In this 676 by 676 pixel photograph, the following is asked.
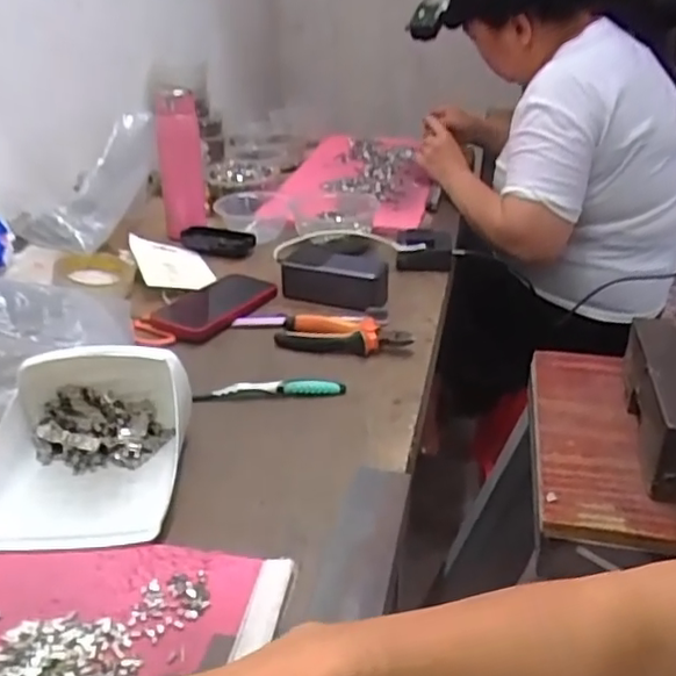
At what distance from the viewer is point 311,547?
52.7 centimetres

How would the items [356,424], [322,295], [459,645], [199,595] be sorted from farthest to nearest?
[322,295]
[356,424]
[199,595]
[459,645]

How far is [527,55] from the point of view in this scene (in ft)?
3.792

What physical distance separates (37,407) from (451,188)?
84.5cm

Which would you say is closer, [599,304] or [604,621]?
[604,621]

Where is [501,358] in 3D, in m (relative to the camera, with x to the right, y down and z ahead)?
(0.284, 0.035, 1.224)

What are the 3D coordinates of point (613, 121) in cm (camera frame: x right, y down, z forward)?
(40.1, -31.5, 102.2)

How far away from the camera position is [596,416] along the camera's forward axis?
74.6 centimetres

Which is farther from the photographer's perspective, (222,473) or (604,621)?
(222,473)

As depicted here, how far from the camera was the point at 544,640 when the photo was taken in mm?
370

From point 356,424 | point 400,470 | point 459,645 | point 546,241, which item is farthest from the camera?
point 546,241

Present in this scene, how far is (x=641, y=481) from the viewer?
0.635 m

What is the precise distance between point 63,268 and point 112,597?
0.536 m

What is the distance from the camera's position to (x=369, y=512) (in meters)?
0.551

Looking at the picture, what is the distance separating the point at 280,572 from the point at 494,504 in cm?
50.0

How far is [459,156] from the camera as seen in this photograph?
1.258m

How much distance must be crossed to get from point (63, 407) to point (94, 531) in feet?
0.475

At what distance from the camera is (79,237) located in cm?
92.5

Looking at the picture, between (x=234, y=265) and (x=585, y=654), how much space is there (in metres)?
0.714

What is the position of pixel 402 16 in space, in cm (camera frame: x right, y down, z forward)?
(20.4, -101.6, 222.5)

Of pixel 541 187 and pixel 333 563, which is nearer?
pixel 333 563

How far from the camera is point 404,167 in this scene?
1.345 metres

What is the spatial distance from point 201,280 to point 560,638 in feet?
2.235
